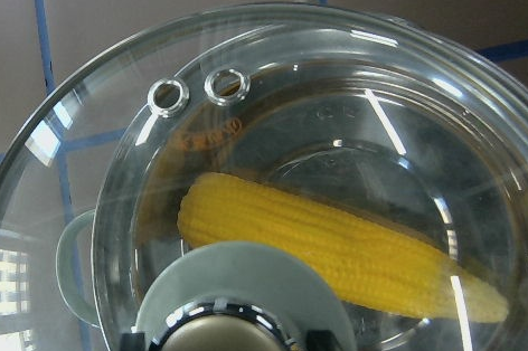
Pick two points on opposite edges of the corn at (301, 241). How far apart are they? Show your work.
Physical size ≈ 13.8 cm
Edge pixels: (180, 204), (507, 304)
Size in pixels = √((507 − 180)² + (304 − 204)²) = 342 px
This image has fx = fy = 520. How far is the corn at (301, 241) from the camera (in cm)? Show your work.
Depth = focal length × physical size ÷ size in pixels = 520 × 13.8 ÷ 342 = 21.0 cm
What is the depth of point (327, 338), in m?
0.147
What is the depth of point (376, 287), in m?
0.227
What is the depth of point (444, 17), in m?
0.334
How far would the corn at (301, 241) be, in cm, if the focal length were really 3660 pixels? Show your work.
Depth = focal length × physical size ÷ size in pixels = 3660 × 13.8 ÷ 342 = 147.7 cm
